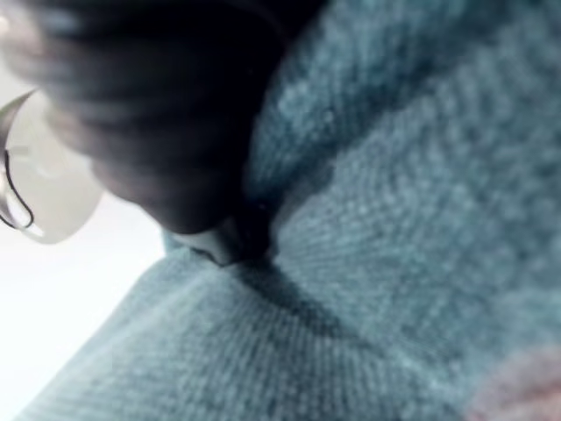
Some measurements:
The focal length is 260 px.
spatial distance the surface at (273, 224) to the surface at (351, 98): 4cm
the surface at (299, 239) camera range: 8cm
sensor-to-surface at (351, 98) distance: 6cm
camera-to-surface at (398, 272) distance: 7cm
distance from camera to the surface at (252, 314): 8cm
real distance the surface at (398, 272) to the surface at (298, 194): 3cm
